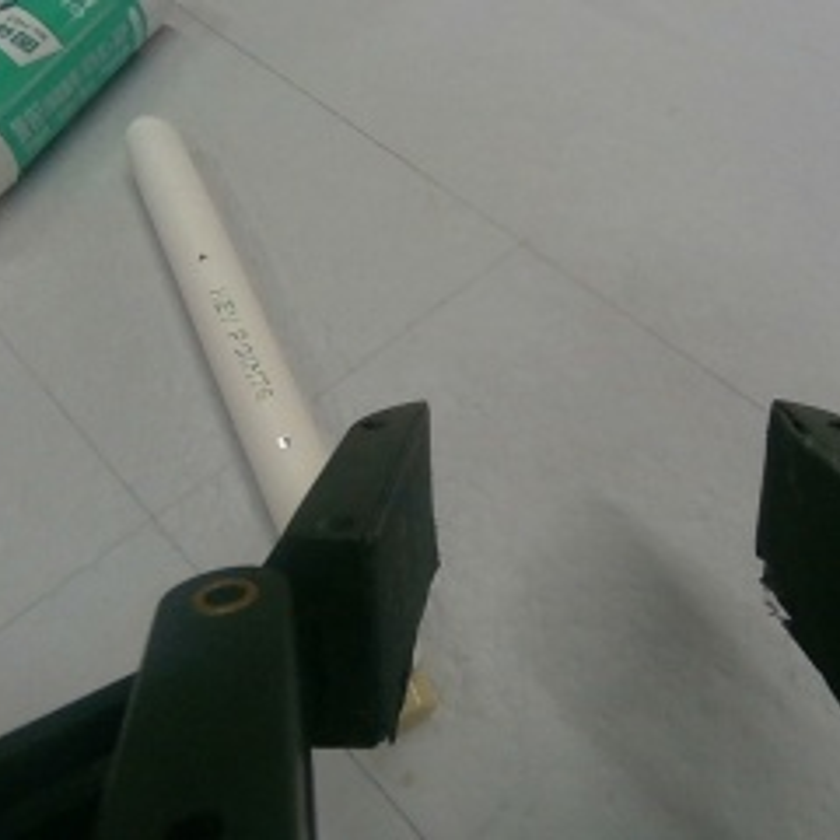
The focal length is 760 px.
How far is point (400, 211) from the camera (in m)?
0.173
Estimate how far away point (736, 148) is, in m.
0.186
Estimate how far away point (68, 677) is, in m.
0.117
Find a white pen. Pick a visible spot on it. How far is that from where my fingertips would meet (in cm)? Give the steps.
Where the fingertips would meet: at (590, 463), depth ≈ 11.2 cm
White pen: at (218, 316), depth ≈ 14.0 cm
Ahead = object depth - fingertip depth = 14.0 - 11.2 = 2.8 cm
Right of the fingertips ≈ -6.6 cm
Down from the fingertips ≈ -2.5 cm
Total distance = √(ahead² + right² + down²) = √(2.8² + (-6.6)² + (-2.5)²) = 7.6 cm
